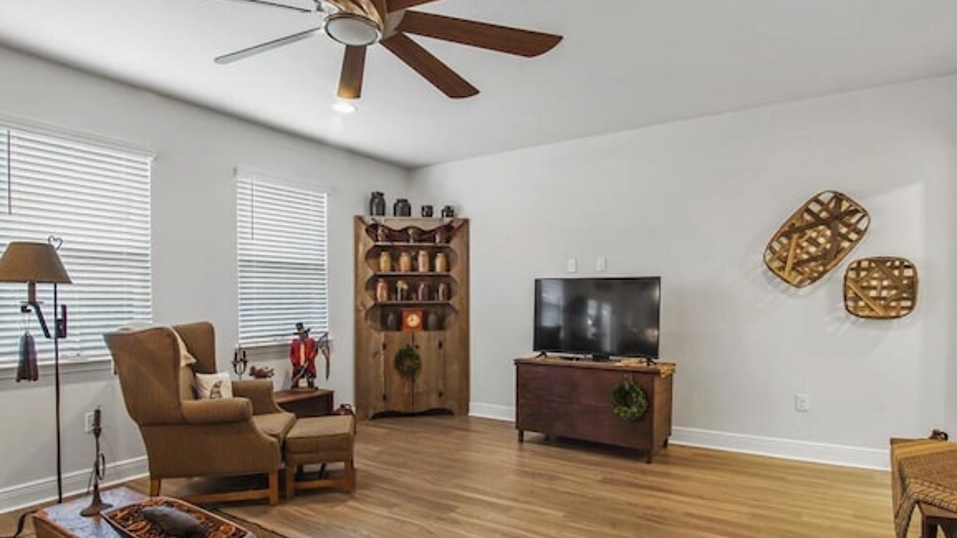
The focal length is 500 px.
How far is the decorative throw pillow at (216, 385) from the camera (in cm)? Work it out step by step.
Edge pixels: (196, 385), (232, 385)
True size ≈ 23.0 cm
Size in pixels = 232 - 196 = 36 px
Distance from the camera = focal length * true size / size in pixels = 500 * 23.0 / 36 = 319.4 cm
